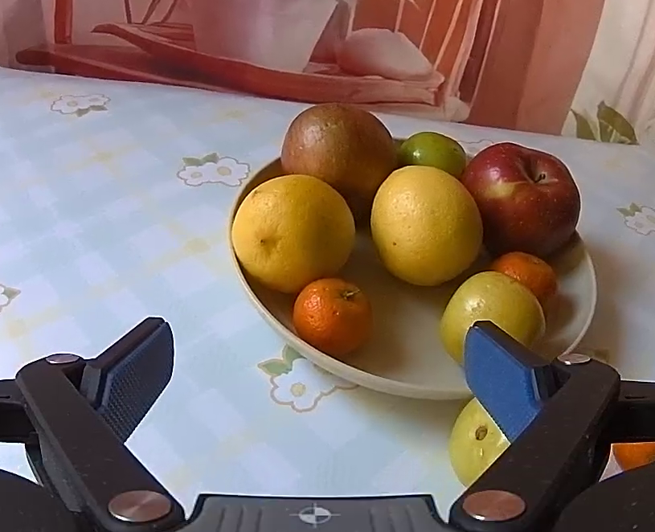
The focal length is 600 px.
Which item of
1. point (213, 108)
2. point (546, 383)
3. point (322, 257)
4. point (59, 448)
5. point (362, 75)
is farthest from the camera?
point (362, 75)

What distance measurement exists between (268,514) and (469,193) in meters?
0.237

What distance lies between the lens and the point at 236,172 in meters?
0.358

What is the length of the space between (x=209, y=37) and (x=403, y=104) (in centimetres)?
18.6

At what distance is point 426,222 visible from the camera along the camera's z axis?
0.264 meters

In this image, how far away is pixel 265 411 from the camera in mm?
238

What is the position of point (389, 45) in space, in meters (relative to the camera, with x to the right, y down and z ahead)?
(0.054, -0.189, 0.497)

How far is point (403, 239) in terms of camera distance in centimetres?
26.7

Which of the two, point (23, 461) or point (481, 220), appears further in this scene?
point (481, 220)

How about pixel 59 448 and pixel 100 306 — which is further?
pixel 100 306

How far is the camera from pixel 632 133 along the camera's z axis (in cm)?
56.1

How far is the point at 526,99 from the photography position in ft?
1.772

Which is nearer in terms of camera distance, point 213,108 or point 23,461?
point 23,461

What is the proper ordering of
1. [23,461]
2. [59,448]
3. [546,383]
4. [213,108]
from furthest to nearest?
1. [213,108]
2. [23,461]
3. [546,383]
4. [59,448]

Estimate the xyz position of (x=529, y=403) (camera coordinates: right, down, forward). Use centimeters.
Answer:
(3.6, 2.5, 10.3)

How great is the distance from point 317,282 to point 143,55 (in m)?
0.368

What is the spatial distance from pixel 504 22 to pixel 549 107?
0.104 m

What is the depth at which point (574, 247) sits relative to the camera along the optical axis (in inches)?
12.03

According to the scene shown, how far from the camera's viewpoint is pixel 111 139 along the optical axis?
36.5cm

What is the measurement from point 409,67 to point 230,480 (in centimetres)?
40.7

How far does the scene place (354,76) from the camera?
20.34 inches

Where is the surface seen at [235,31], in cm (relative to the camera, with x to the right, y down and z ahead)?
(-8.0, -20.1, 49.4)

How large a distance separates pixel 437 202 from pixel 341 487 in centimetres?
12.9
